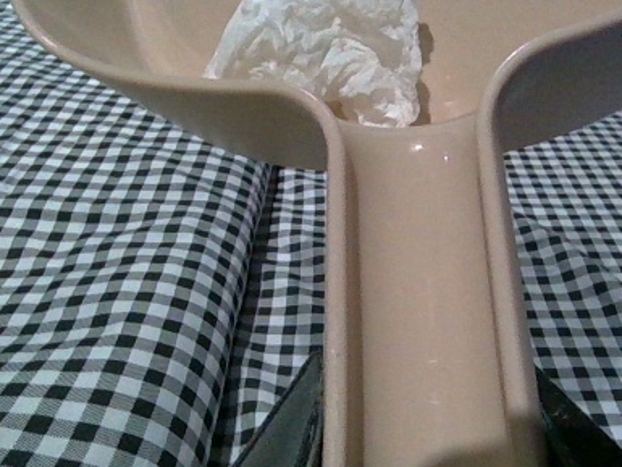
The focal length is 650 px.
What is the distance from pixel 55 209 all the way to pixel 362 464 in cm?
45.3

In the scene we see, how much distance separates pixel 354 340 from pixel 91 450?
253mm

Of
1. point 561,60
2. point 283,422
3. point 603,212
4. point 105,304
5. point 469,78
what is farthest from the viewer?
point 603,212

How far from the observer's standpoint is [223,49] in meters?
0.180

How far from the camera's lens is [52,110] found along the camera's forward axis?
1.999 feet

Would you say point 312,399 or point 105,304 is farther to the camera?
point 105,304

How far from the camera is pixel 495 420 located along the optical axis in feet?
0.265

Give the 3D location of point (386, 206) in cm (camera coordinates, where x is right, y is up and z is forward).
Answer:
(1.3, 0.4, 10.5)

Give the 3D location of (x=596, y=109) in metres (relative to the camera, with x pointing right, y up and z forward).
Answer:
(0.054, 0.024, 0.119)

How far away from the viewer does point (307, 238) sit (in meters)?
0.583

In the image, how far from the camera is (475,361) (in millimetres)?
86

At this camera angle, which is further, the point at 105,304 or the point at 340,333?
the point at 105,304

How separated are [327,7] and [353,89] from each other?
2.5 cm

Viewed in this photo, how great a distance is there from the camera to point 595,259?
544 millimetres

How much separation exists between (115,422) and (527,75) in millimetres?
279

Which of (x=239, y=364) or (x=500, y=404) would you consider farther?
(x=239, y=364)

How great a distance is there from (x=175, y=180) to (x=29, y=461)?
27.0cm

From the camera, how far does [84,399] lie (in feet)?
1.069

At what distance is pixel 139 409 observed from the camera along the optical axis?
328 millimetres

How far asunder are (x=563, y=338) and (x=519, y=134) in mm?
386

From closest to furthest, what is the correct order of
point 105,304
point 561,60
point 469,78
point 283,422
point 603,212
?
1. point 283,422
2. point 561,60
3. point 469,78
4. point 105,304
5. point 603,212

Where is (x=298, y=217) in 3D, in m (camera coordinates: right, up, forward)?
(-0.011, 0.015, 0.612)

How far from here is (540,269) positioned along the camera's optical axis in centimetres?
53.0
